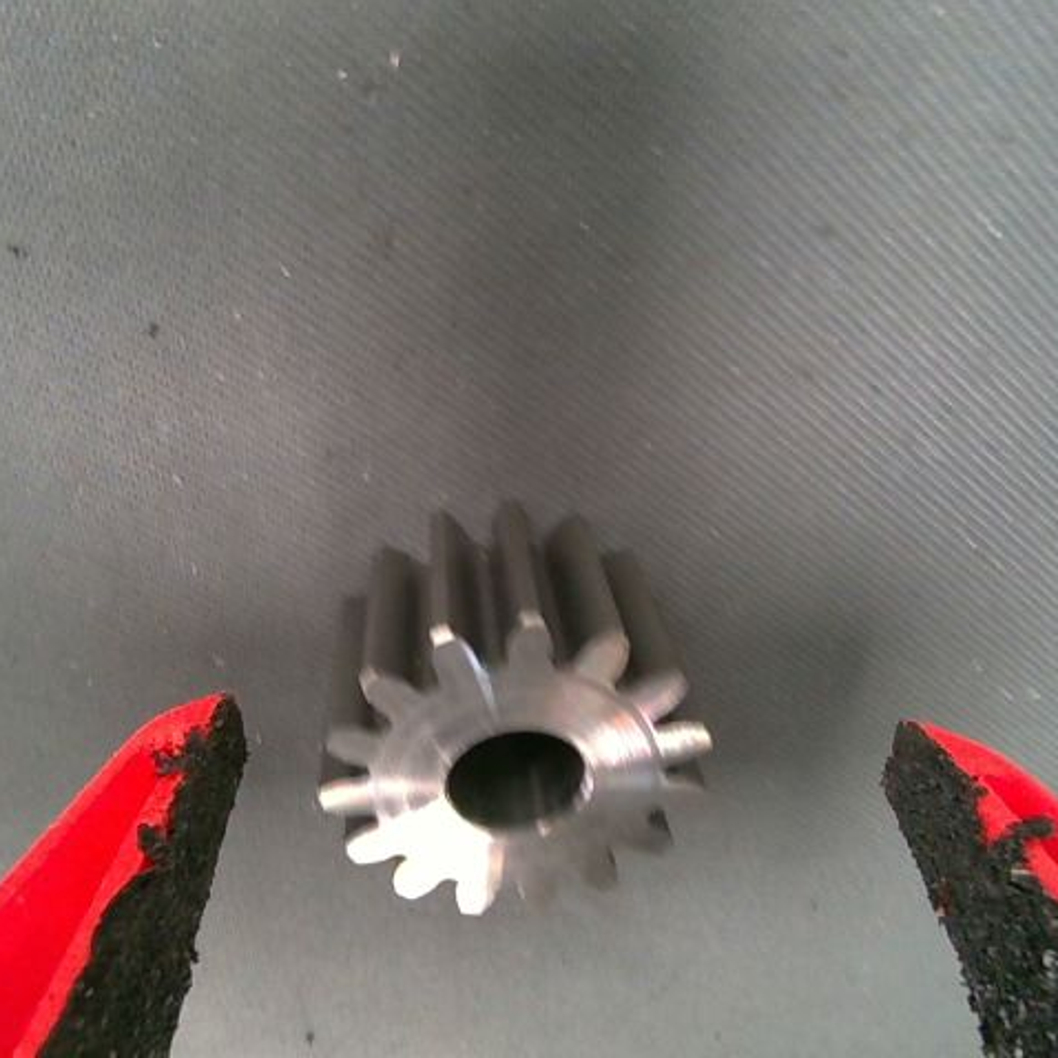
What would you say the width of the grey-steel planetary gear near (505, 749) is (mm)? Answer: My estimate is 41 mm.
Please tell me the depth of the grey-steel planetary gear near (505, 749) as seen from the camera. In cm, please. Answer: I'd estimate 9.2 cm.
